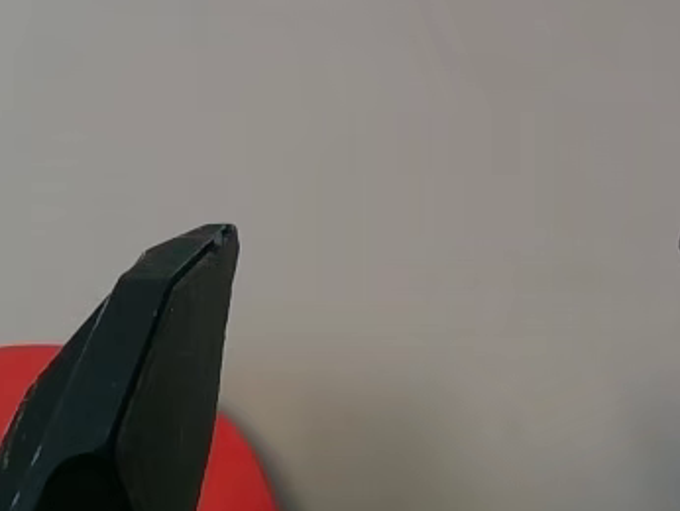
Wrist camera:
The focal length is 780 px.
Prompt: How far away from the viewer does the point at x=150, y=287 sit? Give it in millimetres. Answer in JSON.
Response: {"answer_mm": 93}

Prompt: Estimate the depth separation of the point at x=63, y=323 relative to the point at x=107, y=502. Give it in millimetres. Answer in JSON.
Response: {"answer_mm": 120}

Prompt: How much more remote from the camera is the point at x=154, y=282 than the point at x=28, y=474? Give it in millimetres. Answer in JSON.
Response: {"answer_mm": 23}

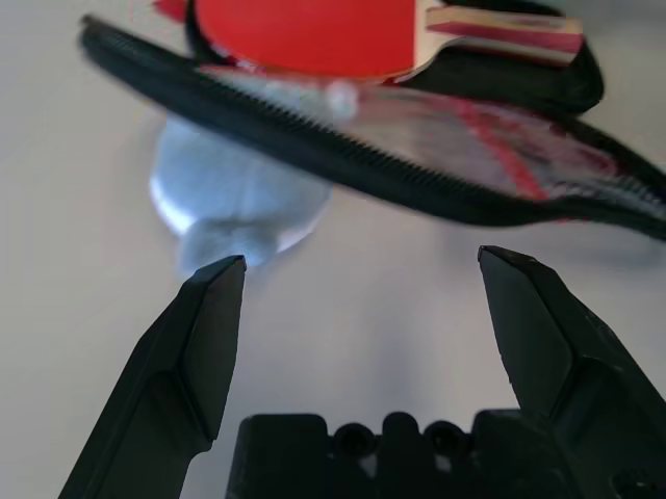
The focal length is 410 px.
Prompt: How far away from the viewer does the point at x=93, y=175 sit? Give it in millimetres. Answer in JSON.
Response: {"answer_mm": 211}

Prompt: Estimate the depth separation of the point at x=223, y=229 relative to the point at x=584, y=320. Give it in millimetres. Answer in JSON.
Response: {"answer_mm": 85}

